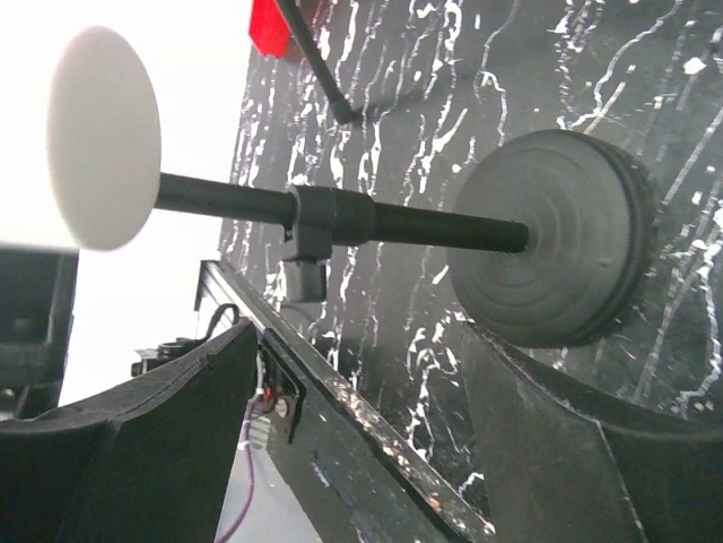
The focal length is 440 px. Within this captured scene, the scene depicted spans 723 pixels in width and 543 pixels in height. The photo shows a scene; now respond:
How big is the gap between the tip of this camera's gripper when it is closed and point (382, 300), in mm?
207

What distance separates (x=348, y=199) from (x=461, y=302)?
13.8cm

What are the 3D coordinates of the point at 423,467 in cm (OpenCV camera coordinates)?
(4.4, 13.8, 31.7)

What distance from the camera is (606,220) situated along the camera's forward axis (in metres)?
0.202

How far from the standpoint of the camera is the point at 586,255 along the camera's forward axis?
20.8 centimetres

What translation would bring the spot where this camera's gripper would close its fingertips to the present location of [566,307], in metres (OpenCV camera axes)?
(0.101, -0.005, 0.065)

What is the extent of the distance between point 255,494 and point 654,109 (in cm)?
55.2

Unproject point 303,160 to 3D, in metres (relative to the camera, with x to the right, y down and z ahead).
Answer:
(-0.064, -0.126, 0.483)

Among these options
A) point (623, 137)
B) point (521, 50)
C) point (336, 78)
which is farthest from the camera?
point (336, 78)

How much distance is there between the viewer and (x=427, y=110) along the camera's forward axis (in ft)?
1.059

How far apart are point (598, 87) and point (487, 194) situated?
7.5 cm

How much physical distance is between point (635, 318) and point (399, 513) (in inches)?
8.89

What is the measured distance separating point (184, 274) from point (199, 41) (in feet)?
1.204

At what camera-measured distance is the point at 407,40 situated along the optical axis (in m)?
0.347

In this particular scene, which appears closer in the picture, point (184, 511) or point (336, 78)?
point (184, 511)

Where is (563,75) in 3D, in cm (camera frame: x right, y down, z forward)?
(10.8, -10.8, 23.6)

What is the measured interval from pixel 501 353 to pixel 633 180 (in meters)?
0.140

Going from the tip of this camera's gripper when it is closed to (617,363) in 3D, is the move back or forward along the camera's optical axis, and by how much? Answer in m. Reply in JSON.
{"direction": "forward", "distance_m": 0.057}

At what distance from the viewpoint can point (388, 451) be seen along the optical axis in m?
0.352

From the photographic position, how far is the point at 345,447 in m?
0.392

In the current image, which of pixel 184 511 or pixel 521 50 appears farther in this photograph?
pixel 521 50

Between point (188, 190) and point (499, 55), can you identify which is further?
point (499, 55)

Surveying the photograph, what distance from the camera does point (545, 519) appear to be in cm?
7.9

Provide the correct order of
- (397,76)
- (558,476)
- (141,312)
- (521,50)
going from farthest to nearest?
(141,312), (397,76), (521,50), (558,476)

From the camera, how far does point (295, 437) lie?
469 mm

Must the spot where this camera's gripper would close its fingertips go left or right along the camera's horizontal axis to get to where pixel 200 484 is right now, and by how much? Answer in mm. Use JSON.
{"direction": "left", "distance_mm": 33}

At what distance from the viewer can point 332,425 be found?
0.414m
